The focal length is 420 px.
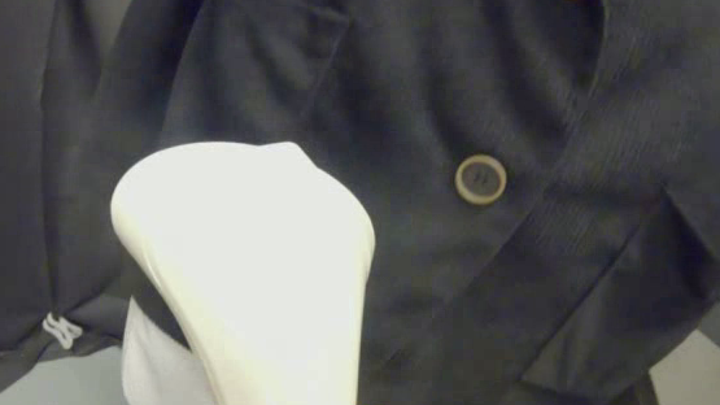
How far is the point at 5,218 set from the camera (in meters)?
0.61

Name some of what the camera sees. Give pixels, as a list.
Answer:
- white garment steamer (256,297)
- dark button-front shirt (443,64)

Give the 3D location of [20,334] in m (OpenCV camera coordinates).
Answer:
(-0.874, 0.368, 0.763)

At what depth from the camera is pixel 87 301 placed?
3.052ft

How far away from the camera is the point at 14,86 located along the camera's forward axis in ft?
1.62

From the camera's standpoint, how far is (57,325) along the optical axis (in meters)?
0.88

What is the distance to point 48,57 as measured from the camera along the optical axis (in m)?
0.54

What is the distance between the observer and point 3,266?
64.7cm

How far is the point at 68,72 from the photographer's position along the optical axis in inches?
22.90

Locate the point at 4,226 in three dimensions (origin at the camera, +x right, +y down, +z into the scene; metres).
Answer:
(-0.705, 0.028, 0.613)

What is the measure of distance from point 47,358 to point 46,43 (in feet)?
3.07

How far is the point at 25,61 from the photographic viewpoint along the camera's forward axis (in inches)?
19.19
